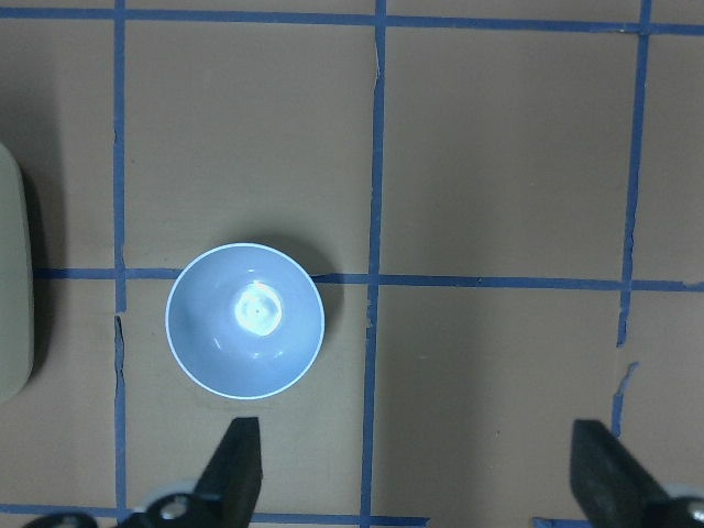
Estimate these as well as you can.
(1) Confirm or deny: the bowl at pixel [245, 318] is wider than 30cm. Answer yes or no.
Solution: no
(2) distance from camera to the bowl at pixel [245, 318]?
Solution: about 492mm
